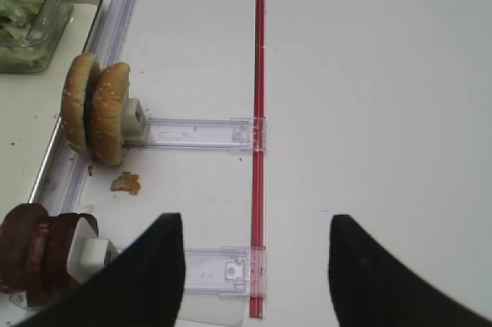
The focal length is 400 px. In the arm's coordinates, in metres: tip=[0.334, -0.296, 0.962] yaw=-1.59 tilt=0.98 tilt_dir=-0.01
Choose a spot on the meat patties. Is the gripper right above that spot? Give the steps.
Meat patties: at (35, 256)
Where the gripper would land: below the picture
Offset right in the picture ~ -0.146 m
Offset up in the picture ~ 0.045 m
Picture right, in the arm's axes = (cos(yaw), sin(yaw)) = (cos(-1.59), sin(-1.59)) = (-0.019, -1.000)
Picture up, in the arm's axes = (-sin(yaw), cos(yaw)) = (1.000, -0.019)
Move = offset right * picture right + offset up * picture up = -0.146 * (-0.019, -1.000) + 0.045 * (1.000, -0.019) = (0.048, 0.145) m
Goal = tip + move = (0.334, -0.296) + (0.048, 0.145) = (0.382, -0.151) m
Length of the move = sqrt(0.048**2 + 0.145**2) = 0.153 m
Lined up (within 0.02 m)? 0.153 >= 0.02, so no
